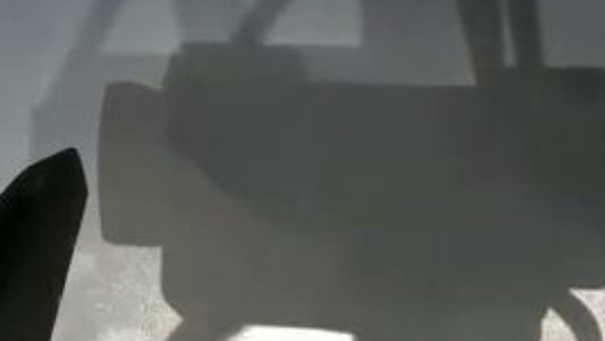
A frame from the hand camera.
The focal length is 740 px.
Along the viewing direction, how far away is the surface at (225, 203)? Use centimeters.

15.0 centimeters

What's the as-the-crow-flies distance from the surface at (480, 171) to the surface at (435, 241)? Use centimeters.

1.7 centimeters

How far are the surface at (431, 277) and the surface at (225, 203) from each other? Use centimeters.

4.5 centimeters

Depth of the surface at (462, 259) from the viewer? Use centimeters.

14.9 centimeters

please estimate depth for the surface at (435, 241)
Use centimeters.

14.9 centimeters

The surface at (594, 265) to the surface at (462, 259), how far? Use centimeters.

2.7 centimeters

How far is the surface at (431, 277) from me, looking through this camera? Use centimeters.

15.1 centimeters

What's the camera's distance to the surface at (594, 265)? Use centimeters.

14.8 centimeters

